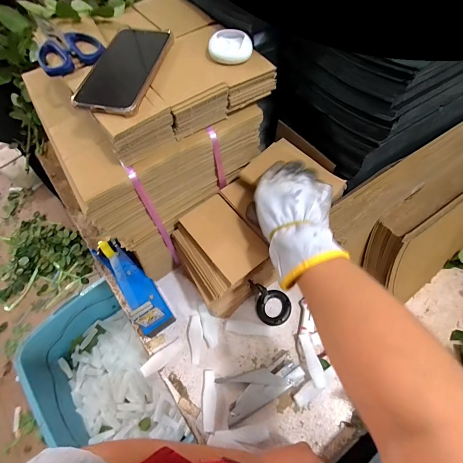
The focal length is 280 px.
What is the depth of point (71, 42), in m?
0.38
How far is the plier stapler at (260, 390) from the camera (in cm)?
48.5
